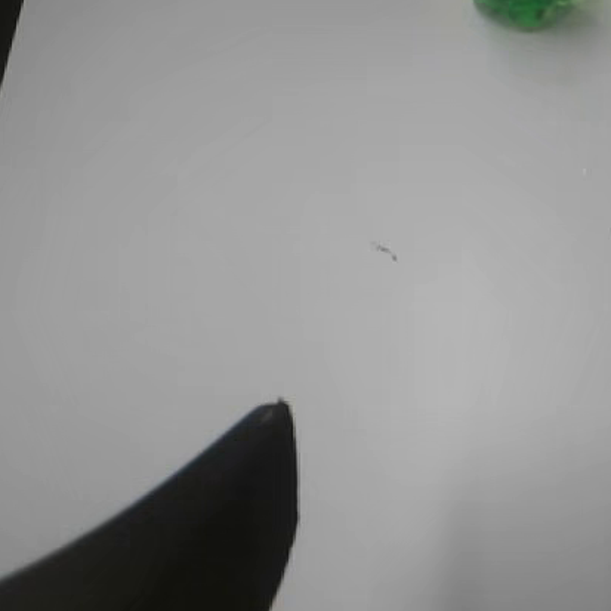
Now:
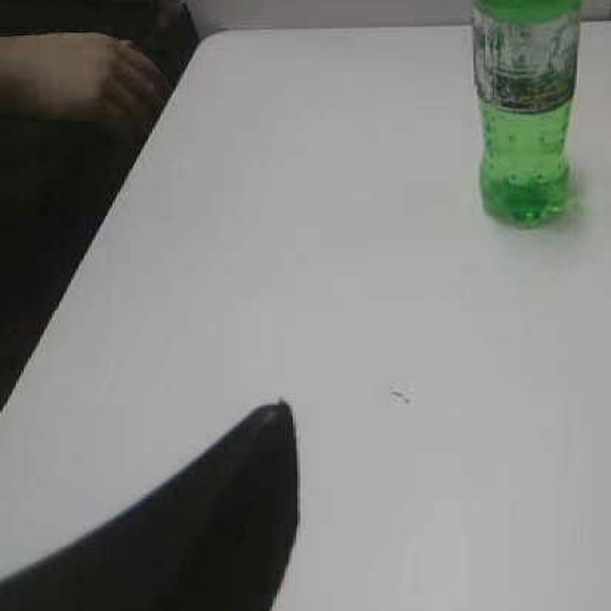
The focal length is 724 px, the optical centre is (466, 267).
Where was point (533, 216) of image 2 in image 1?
[536, 15]
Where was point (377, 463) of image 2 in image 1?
[363, 332]
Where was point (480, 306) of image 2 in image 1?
[471, 141]
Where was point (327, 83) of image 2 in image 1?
out of view
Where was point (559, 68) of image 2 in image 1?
out of view
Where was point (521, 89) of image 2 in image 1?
out of view
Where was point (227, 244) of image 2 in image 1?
[172, 57]
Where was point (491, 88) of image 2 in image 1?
out of view
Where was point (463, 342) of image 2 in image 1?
[452, 187]
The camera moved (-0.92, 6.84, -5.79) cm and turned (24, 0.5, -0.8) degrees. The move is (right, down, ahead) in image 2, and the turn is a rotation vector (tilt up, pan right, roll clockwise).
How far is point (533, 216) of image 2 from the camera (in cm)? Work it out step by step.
Same point in image 1: (536, 15)
Lens distortion: small
With the camera's turn undone = (536, 15) rotated by (-24, -0.5, 0.8) degrees = (527, 329)
Shift in y = 329 - 216 = 113 px
Pixels from centre = 329 - 267 = 62 px
Depth = (focal length * move down - pixels from centre * move ahead) / shift = (724 * 6.84 - 62 * (-5.79)) / 113 = (4952.16 - (-358.98)) / 113 = 5311.14 / 113 = 47.0 cm
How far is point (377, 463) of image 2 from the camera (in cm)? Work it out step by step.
Same point in image 1: (363, 332)
Lens distortion: small
With the camera's turn undone = (363, 332) rotated by (-24, -0.5, 0.8) degrees = (338, 669)
Shift in y = 669 - 463 = 206 px
Pixels from centre = 669 - 267 = 402 px
Depth = (focal length * move down - pixels from centre * move ahead) / shift = (724 * 6.84 - 402 * (-5.79)) / 206 = (4952.16 - (-2327.58)) / 206 = 7279.74 / 206 = 35.3 cm
